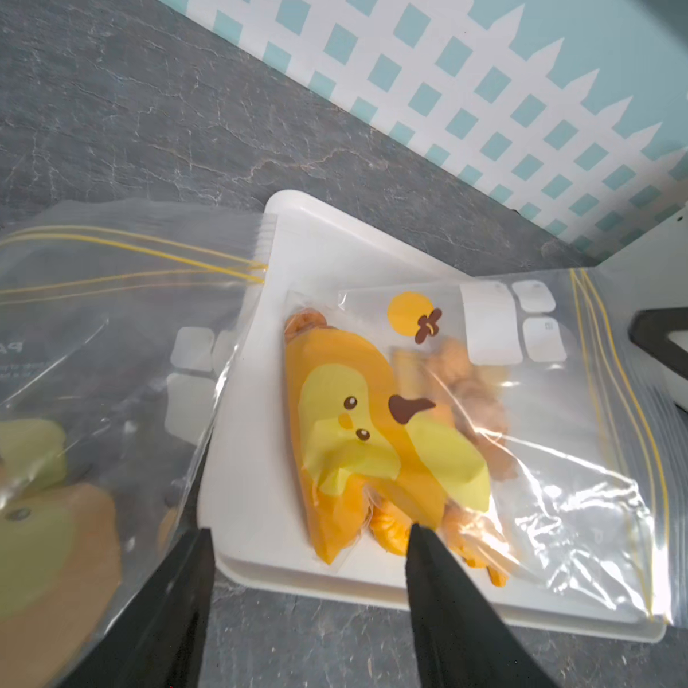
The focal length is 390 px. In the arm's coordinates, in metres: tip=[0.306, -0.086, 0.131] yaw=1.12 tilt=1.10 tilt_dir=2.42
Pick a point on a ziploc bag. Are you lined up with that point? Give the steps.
Ziploc bag: pixel (421, 383)
Spot straight below the gripper: (193, 571)
Gap right in the picture ≈ 0.091 m
Gap up in the picture ≈ 0.080 m
Picture right, in the arm's axes = (cos(yaw), sin(yaw)) = (cos(1.12), sin(1.12)) = (0.436, 0.900)
Picture up, in the arm's axes = (-sin(yaw), cos(yaw)) = (-0.900, 0.436)
Move = gap right × picture right + gap up × picture up = 0.091 × (0.436, 0.900) + 0.080 × (-0.900, 0.436) = (-0.032, 0.117) m
Target = tip + move = (0.306, -0.086) + (-0.032, 0.117) = (0.274, 0.031) m
Length of the move = √((-0.032)² + 0.117²) = 0.121 m
Lined up (within 0.02 m)? 0.121 ≥ 0.02, so no
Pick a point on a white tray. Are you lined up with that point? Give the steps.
White tray: pixel (329, 254)
Spot straight below the gripper: (193, 571)
Gap right in the picture ≈ 0.080 m
Gap up in the picture ≈ 0.218 m
Picture right, in the arm's axes = (cos(yaw), sin(yaw)) = (cos(1.12), sin(1.12)) = (0.436, 0.900)
Picture up, in the arm's axes = (-sin(yaw), cos(yaw)) = (-0.900, 0.436)
Move = gap right × picture right + gap up × picture up = 0.080 × (0.436, 0.900) + 0.218 × (-0.900, 0.436) = (-0.161, 0.167) m
Target = tip + move = (0.306, -0.086) + (-0.161, 0.167) = (0.145, 0.081) m
Length of the move = √((-0.161)² + 0.167²) = 0.232 m
Lined up (within 0.02 m)? 0.232 ≥ 0.02, so no
